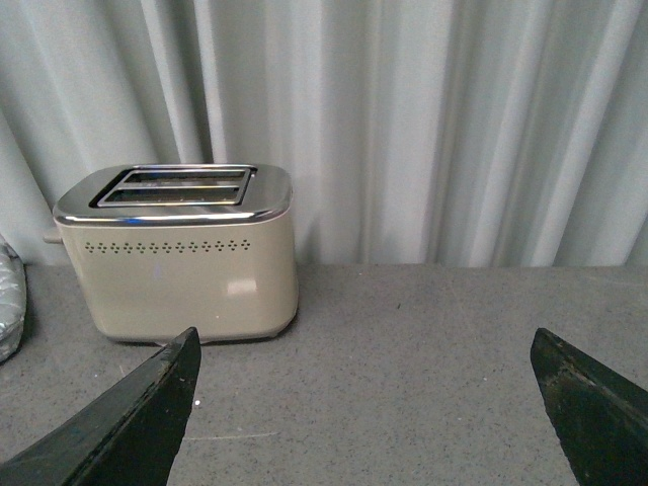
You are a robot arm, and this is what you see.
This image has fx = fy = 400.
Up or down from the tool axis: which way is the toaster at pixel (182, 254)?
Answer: Move down.
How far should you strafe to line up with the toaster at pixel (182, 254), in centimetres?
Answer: Around 16 centimetres to the left.
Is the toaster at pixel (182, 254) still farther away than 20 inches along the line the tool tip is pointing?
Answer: no
